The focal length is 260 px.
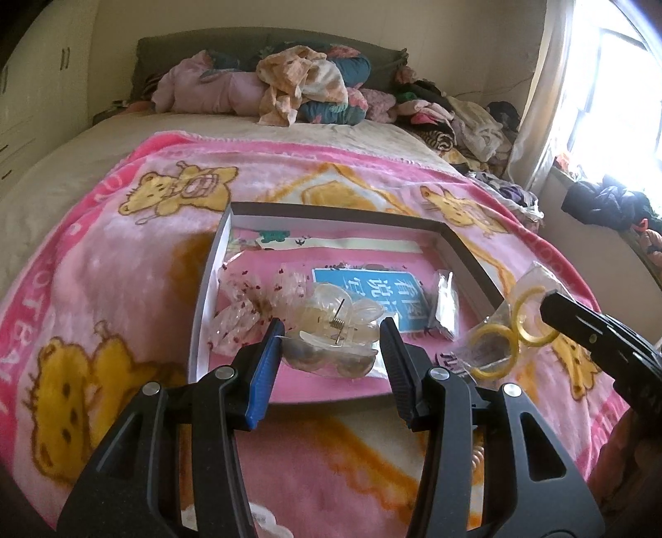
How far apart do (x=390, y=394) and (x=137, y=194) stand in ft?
1.51

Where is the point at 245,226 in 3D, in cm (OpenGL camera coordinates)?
(-10.5, 4.5, -30.0)

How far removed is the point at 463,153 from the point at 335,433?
1798 millimetres

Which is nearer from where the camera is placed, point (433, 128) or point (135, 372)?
point (135, 372)

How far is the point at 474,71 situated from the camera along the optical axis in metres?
1.58

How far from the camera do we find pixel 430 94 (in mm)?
1391

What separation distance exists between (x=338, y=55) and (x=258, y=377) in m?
1.46

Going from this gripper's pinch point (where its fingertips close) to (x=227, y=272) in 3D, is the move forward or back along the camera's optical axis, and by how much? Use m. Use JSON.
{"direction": "forward", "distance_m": 0.112}

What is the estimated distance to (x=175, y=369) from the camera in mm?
160

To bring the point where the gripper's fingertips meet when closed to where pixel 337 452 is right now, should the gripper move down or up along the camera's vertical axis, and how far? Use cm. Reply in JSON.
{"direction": "down", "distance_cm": 9.5}

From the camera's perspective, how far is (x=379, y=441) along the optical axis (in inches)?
5.87

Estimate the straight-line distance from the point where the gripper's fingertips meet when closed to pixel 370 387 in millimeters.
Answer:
87

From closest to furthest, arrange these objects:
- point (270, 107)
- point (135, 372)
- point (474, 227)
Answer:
1. point (135, 372)
2. point (474, 227)
3. point (270, 107)

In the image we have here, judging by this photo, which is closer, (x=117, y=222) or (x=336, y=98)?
(x=117, y=222)

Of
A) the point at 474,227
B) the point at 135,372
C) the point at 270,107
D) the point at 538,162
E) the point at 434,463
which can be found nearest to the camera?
the point at 434,463

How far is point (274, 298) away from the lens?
0.20 m

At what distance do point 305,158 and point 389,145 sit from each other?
56.1 centimetres

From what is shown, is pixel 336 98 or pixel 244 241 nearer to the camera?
pixel 244 241

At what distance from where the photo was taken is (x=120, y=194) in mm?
323

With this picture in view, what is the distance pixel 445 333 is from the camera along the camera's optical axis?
0.23m

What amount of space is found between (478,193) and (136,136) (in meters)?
1.18

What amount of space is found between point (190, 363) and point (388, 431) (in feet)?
0.48

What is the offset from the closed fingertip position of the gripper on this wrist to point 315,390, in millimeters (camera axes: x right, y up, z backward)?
(-11, -60, -43)

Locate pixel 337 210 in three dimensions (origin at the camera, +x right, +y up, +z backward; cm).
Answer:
(0.9, 6.7, -31.9)

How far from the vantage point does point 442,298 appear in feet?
0.82

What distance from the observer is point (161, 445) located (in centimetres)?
4.6

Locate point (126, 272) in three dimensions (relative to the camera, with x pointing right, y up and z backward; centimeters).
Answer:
(-21.7, -1.0, -20.8)
